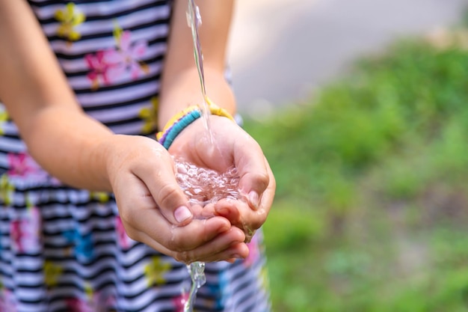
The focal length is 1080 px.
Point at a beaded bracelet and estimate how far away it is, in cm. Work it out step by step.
Pixel: (186, 121)
Endpoints: (156, 137), (218, 106)
Apparent size = √((218 - 156)² + (137 - 106)²) = 69 px
Real size ≈ 4.9 cm
Distance from the camera = focal length × real size / apparent size = 1080 × 4.9 / 69 = 76.7 cm
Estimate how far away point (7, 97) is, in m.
0.807
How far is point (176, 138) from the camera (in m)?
0.760
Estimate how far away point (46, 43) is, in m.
0.805
